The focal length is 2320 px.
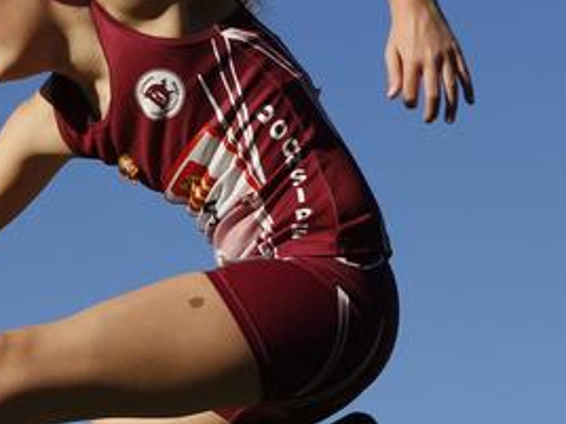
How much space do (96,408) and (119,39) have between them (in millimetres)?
1052

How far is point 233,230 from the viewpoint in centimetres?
585

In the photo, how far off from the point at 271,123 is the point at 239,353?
2.27ft

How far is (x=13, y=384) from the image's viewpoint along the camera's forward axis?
503cm

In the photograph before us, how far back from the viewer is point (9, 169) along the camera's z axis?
646 cm

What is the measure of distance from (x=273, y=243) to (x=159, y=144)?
40cm

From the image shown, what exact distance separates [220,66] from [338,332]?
749mm

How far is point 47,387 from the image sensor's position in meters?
5.07

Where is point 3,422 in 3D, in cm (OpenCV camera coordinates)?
(-61, 46, 505)

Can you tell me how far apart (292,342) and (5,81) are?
1139 mm

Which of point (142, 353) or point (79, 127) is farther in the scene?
point (79, 127)

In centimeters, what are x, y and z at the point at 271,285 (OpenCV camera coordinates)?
(-3, 17, 547)

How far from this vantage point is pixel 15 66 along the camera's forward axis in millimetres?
5959

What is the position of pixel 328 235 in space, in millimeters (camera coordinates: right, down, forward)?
(111, 57, 5686)

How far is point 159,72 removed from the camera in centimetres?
578

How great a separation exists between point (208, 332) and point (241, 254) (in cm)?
57

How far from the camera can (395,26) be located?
5170 millimetres

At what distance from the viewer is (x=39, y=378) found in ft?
16.6

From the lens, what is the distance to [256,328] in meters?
5.38
